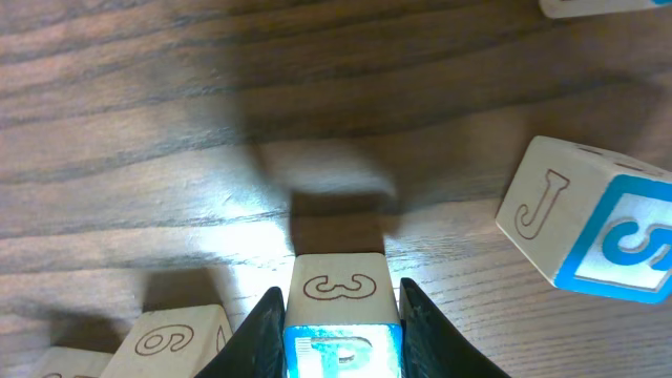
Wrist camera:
[request] Printed on a clear overhead transparency and flipped over, which side of the block at (584, 215) would the cube at (175, 339) show up on, left or right?
[reply] right
[request] To tow the block at (584, 215) further from the centre of the photo, which side of it should the rope be tied to, left or right?
[reply] right
[request] Taking leftward in the camera view as positive, is the sideways position of the cube at (175, 339) minus that of the gripper positive or negative?
[reply] positive
